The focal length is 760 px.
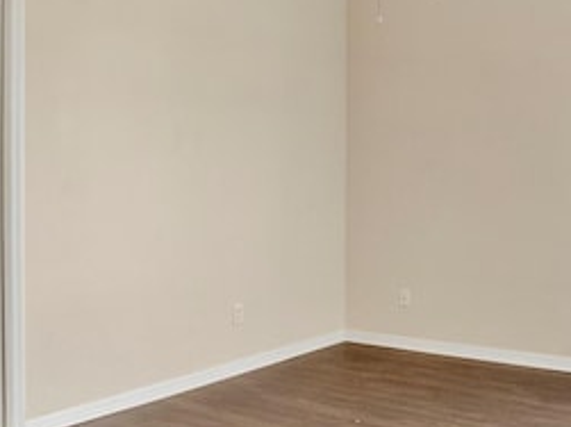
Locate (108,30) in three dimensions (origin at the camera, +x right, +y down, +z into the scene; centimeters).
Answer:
(-92, -95, 393)

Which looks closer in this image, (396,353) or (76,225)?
(76,225)

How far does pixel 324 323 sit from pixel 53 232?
2.41 metres

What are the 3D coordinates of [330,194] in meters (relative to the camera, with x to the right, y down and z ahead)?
(0.34, -0.15, 5.59)

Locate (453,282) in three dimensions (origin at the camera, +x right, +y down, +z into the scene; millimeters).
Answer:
(1159, 472, 5171)

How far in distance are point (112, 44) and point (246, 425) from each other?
206cm

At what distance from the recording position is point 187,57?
439 cm

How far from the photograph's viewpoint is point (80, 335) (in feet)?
12.6

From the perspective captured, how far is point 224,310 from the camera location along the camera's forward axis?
4.70 m

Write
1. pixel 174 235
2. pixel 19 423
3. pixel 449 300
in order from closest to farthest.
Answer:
pixel 19 423 < pixel 174 235 < pixel 449 300

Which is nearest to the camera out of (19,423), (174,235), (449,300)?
(19,423)

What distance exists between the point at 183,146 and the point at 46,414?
1.60 meters

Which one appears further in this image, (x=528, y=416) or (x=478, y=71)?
(x=478, y=71)

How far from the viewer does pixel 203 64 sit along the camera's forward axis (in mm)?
4496

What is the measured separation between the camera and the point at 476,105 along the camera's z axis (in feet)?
16.5

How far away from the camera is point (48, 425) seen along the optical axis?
3.70m

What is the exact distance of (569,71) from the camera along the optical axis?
4617 mm

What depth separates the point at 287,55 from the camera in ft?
16.9

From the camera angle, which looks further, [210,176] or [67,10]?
[210,176]

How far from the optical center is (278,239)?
16.8ft

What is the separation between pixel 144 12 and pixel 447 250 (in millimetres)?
2564

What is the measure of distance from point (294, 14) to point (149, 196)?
183cm

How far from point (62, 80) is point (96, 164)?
17.9 inches
